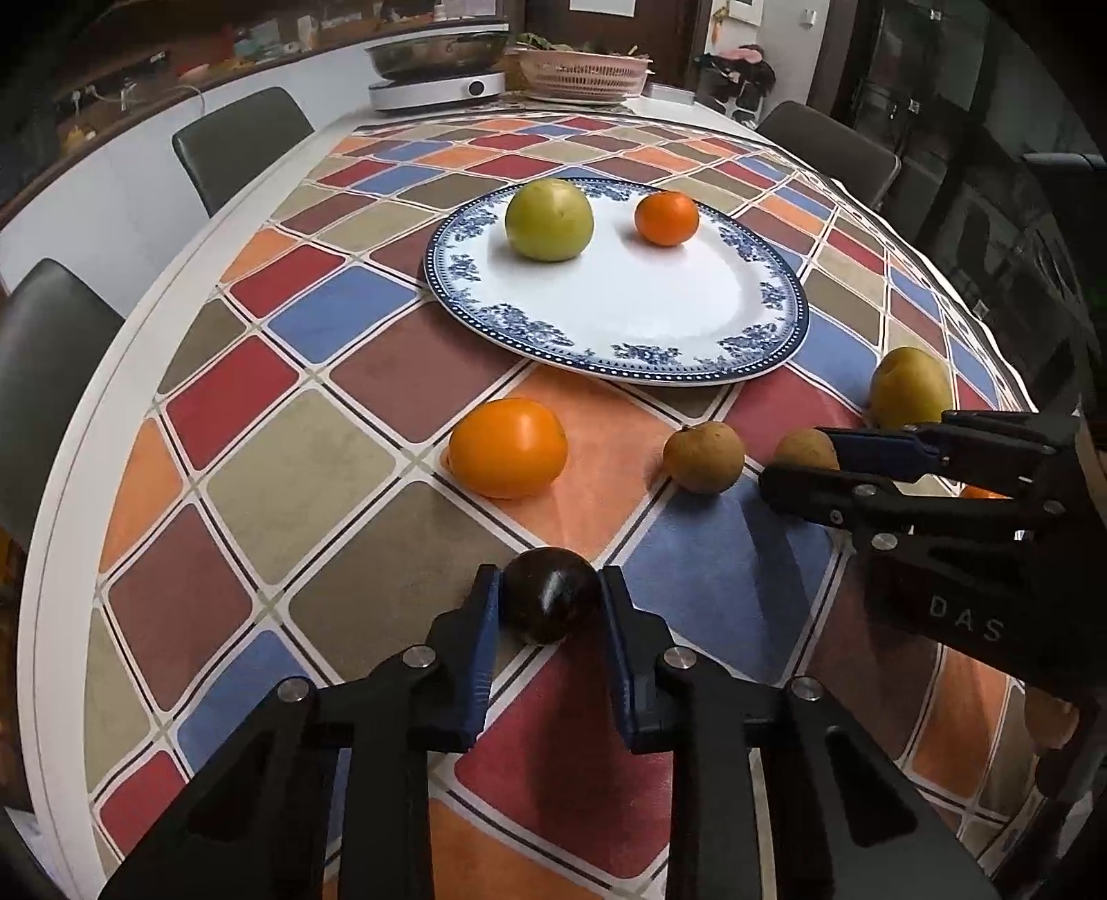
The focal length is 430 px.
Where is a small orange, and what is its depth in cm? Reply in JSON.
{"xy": [665, 218], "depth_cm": 21.5}
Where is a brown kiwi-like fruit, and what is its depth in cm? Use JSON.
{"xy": [804, 448], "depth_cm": 13.4}
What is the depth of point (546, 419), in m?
0.133
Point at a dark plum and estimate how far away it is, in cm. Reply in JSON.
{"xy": [551, 604], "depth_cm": 10.3}
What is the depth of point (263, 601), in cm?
11.9
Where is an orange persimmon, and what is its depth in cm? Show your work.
Pixel: (506, 446)
Edges: (469, 490), (550, 408)
Span in pixels = √((550 - 469)² + (490 - 408)²) = 115 px
Real span ≈ 3.6 cm
Distance from the camera = focal length · real span / span in pixels = 430 · 3.6 / 115 = 13.5 cm
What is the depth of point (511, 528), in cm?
13.9
